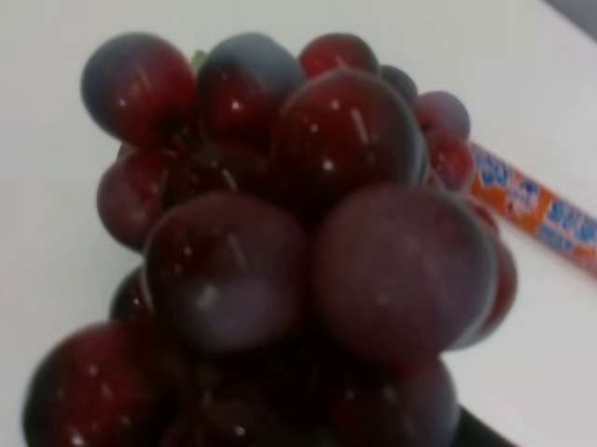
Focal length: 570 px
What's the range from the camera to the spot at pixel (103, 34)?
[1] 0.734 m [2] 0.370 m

2

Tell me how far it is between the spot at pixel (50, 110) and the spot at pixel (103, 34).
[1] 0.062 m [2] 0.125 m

1

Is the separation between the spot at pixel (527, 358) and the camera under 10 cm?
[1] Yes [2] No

2

